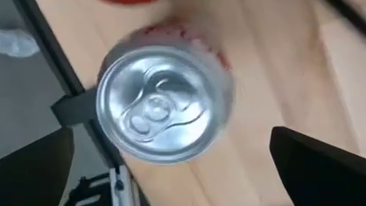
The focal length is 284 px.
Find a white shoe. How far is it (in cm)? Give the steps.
Pixel: (6, 40)
Edges: (6, 54), (8, 30)
Size in the image = sqrt((8 - 6)^2 + (54 - 30)^2) = 24 px
Physical size: about 9.4 cm
Depth = focal length * physical size / size in the image = 284 * 9.4 / 24 = 111.2 cm
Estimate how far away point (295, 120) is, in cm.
23.1
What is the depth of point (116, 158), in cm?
27.8
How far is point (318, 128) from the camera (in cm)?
22.9
